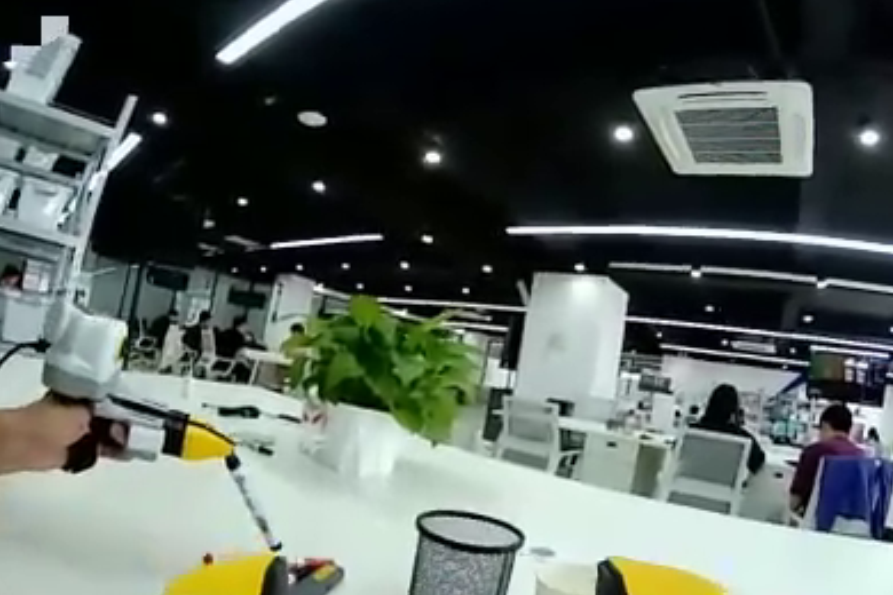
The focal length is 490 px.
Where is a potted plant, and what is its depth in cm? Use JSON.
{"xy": [392, 376], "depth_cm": 81.2}
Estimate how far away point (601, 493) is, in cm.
103.3
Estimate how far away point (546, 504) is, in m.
0.87
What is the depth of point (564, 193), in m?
4.00
